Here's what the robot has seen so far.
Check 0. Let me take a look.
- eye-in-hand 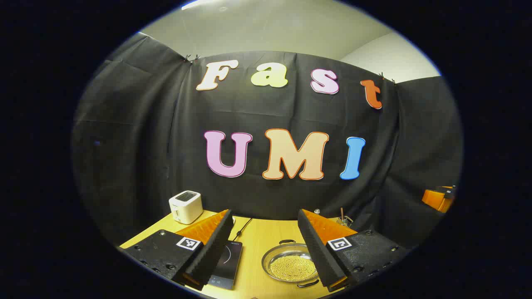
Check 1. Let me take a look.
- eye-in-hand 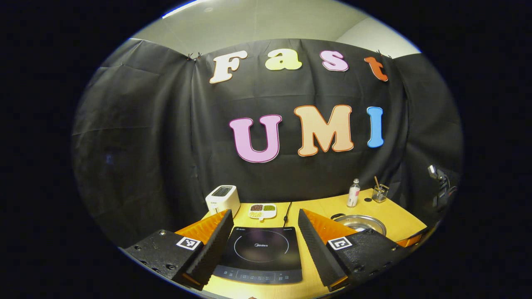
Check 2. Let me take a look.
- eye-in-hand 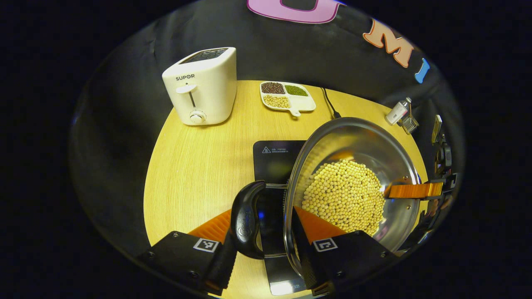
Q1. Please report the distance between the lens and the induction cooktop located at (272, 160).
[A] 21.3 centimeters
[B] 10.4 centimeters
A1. A

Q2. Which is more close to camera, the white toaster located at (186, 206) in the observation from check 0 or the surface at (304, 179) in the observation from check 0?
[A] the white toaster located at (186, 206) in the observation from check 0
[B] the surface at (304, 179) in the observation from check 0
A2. A

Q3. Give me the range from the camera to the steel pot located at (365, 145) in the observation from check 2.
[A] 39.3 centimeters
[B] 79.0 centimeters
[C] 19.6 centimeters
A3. C

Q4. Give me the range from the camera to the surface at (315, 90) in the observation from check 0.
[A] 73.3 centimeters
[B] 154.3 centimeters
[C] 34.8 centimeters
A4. A

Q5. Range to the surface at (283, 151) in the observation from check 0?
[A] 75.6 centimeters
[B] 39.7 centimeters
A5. A

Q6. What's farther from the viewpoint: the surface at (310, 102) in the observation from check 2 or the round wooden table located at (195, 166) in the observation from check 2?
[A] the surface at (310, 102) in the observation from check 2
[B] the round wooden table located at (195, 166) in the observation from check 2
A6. A

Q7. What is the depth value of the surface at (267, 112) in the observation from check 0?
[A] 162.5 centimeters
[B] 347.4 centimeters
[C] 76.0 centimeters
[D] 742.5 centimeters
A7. C

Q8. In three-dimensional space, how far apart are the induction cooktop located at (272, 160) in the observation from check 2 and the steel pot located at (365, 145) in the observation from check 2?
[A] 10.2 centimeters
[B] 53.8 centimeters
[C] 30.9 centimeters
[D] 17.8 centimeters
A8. D

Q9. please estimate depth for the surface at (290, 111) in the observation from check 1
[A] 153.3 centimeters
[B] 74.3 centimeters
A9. B

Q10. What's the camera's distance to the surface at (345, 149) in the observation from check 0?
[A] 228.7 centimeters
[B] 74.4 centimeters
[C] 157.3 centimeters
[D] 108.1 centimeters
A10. B

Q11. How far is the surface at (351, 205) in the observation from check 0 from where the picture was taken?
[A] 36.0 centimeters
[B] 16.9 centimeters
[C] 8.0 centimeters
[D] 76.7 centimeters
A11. D

